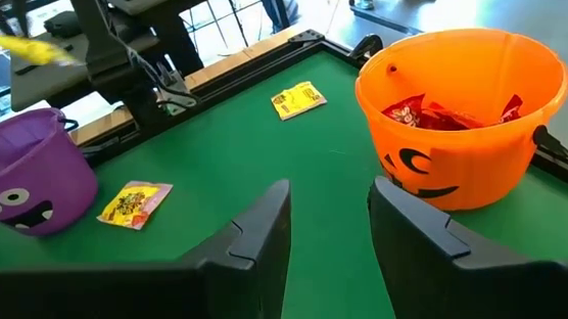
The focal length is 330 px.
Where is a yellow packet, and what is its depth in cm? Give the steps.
Position in the image: (297, 99)
Edge pixels: (274, 109), (317, 91)
Apparent span = sqrt((317 - 274)^2 + (109 - 91)^2) = 47 px
Real span: about 8.0 cm
Depth = focal length * real span / apparent span = 330 * 8.0 / 47 = 56.2 cm
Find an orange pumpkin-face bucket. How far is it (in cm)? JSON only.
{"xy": [472, 66], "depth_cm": 37.1}
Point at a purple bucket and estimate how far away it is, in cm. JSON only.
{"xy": [32, 175], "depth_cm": 40.0}
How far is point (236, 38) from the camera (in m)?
3.113
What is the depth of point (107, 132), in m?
0.631
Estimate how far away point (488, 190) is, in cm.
30.8
